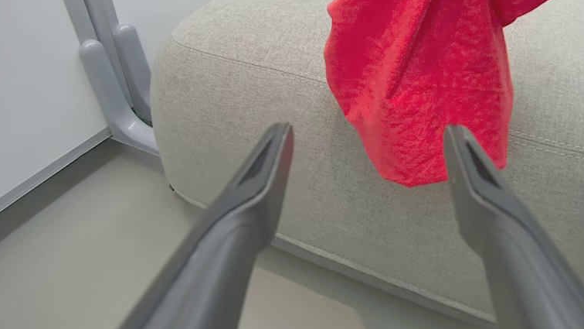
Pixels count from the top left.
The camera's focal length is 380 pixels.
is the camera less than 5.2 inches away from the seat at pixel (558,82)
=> No
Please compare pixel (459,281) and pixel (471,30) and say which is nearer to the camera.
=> Pixel (471,30)
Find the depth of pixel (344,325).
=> Roughly 20.4 inches
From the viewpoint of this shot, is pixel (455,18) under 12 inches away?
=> Yes
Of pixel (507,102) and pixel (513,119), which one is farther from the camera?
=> Pixel (513,119)
